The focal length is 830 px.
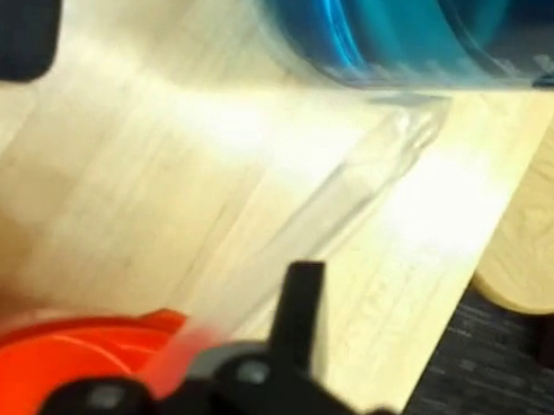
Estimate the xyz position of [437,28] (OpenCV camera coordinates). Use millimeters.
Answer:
(48, -53, 242)

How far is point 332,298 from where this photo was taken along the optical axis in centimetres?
36.1

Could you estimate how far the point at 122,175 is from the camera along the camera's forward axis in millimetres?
314

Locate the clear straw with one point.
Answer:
(328, 221)

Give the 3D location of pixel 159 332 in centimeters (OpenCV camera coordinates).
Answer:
(-3.4, 3.7, 25.0)

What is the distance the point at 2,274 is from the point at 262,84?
0.387 feet

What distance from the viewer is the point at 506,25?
0.714 feet

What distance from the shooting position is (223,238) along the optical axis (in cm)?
33.5

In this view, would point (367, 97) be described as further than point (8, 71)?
Yes

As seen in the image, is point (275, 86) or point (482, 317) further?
point (482, 317)

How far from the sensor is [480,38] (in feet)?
0.754

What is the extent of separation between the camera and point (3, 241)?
0.299m

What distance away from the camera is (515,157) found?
0.404 metres

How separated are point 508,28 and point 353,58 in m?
0.086

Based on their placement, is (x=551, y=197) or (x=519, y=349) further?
(x=519, y=349)

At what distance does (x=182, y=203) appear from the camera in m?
0.325

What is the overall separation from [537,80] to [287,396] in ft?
0.507

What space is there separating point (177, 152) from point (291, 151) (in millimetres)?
48
